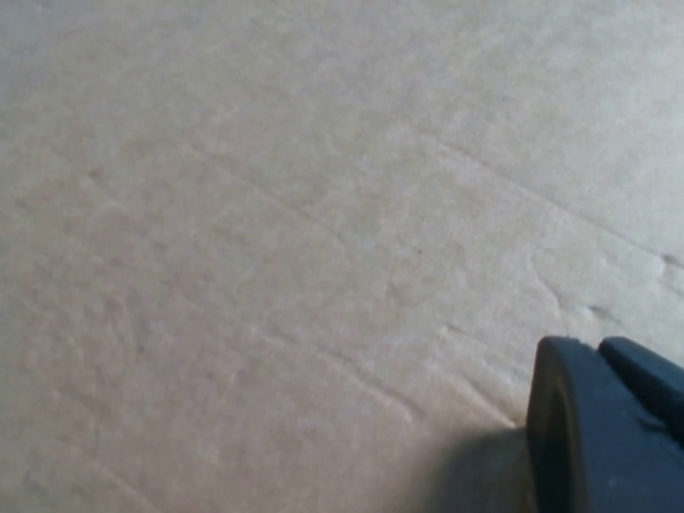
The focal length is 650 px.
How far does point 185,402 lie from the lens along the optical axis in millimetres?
144

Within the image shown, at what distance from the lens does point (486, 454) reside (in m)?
0.14

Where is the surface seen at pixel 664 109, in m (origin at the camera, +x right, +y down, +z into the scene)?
(0.115, -0.054, 0.229)

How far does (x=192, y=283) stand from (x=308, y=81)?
9.0 cm

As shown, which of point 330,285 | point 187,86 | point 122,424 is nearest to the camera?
point 122,424

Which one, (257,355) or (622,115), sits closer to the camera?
(257,355)

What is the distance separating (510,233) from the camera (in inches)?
7.36

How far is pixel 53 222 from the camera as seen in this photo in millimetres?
170

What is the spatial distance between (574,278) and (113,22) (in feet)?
0.56

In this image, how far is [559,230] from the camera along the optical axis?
18.9cm

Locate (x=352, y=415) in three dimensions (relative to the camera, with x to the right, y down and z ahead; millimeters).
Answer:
(4, 34, 147)

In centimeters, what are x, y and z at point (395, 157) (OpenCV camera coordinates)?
(1.9, -3.3, 20.1)

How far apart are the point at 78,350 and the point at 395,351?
0.243ft

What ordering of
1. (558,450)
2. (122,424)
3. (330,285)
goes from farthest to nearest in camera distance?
(330,285), (122,424), (558,450)

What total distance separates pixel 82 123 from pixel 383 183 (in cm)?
9.1

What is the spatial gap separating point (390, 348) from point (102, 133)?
107 mm

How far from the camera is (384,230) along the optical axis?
7.18 inches

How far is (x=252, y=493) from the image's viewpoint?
0.438 ft

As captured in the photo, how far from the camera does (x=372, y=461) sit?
14.1cm

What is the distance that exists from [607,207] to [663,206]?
0.059 feet

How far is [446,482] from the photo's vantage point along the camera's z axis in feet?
0.46

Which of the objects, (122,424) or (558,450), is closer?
(558,450)

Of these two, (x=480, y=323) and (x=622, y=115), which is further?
(x=622, y=115)
